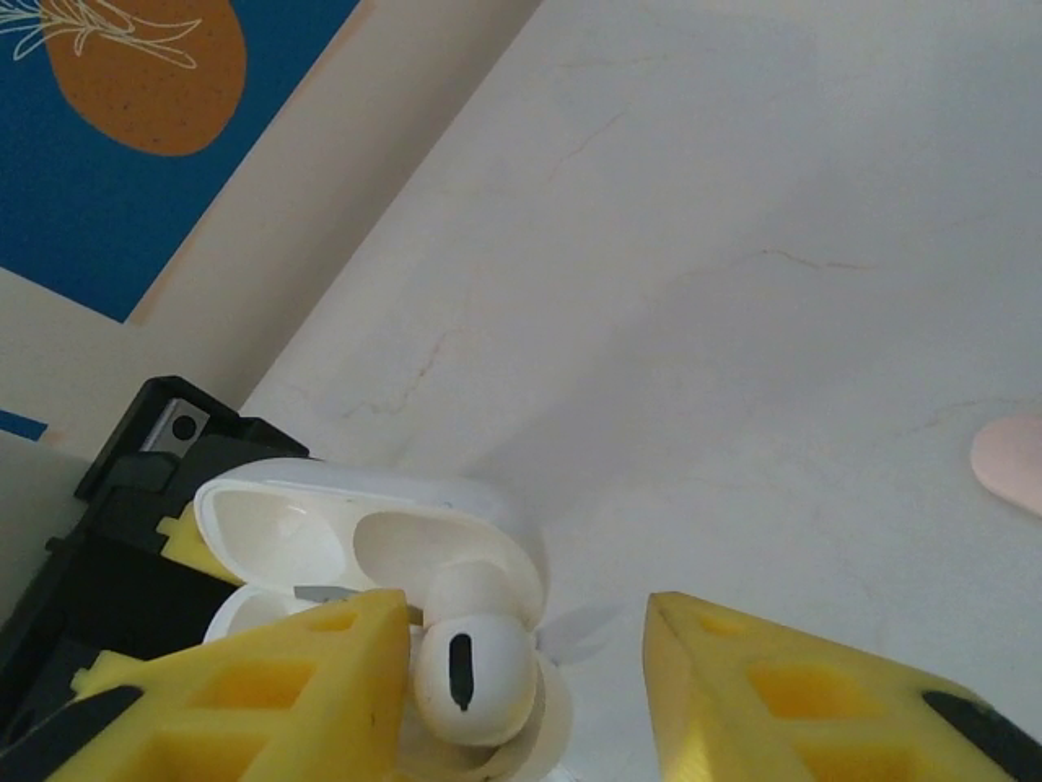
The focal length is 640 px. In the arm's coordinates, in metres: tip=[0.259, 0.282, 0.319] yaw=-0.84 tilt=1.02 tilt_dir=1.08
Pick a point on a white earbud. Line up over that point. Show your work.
White earbud: at (469, 668)
Spot straight below the gripper: (808, 688)
Error right in the image ≈ -0.006 m
Error up in the image ≈ -0.007 m (measured parallel to the ground, though from here the point appears above the landing spot)
Image right, in the arm's axes = (cos(yaw), sin(yaw)) = (cos(-0.84), sin(-0.84)) = (0.667, -0.745)
Image up, in the arm's axes = (-sin(yaw), cos(yaw)) = (0.745, 0.667)
Move = error right × image right + error up × image up = -0.006 × (0.667, -0.745) + (-0.007) × (0.745, 0.667) = (-0.009, 0.000) m
Goal = tip + move = (0.259, 0.282) + (-0.009, 0.000) = (0.250, 0.282) m
Distance to move = √((-0.009)² + 0.000²) = 0.009 m
Already lined up (within 0.02 m)? 0.009 < 0.02, so yes
